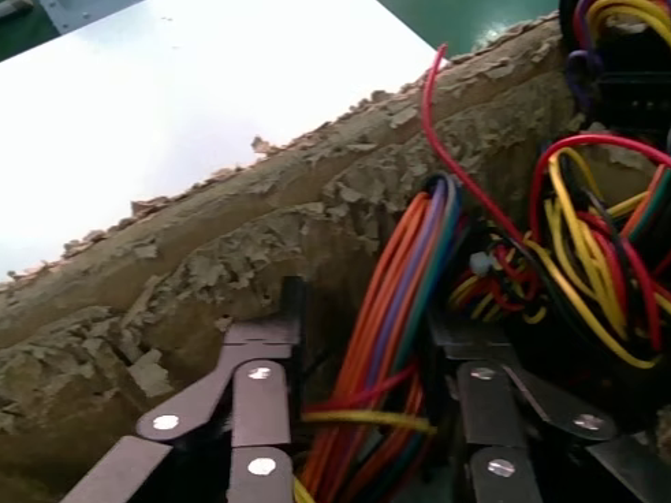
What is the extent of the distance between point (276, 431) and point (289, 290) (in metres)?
0.068

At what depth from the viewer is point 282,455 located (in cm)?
8.8

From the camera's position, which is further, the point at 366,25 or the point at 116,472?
the point at 366,25

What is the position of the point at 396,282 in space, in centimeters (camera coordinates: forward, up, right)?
(13.2, -0.7, 1.3)

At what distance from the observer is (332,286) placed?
0.172 m

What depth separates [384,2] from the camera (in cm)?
179.9

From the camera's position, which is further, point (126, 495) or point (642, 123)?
point (642, 123)

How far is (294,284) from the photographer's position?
16.0cm

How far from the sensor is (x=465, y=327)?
0.126m

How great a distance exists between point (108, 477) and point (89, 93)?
2.139ft

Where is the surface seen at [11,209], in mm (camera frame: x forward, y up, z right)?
(567, 40, -311)

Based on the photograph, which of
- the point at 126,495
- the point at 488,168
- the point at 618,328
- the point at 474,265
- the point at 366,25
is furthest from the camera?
the point at 366,25

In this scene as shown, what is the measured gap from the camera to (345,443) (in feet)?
0.422

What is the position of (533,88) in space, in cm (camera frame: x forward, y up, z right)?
(16.4, 4.4, 5.3)

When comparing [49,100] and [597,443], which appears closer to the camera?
[597,443]

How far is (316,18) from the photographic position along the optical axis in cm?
66.6

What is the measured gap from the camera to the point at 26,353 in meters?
0.144

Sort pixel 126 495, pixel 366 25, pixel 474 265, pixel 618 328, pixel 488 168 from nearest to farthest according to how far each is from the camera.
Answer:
pixel 126 495 → pixel 618 328 → pixel 474 265 → pixel 488 168 → pixel 366 25

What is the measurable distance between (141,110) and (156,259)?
1.712 feet

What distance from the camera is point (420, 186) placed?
0.528 ft

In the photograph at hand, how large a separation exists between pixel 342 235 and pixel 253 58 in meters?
0.525

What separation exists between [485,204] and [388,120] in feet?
0.107

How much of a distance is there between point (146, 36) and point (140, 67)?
57 mm
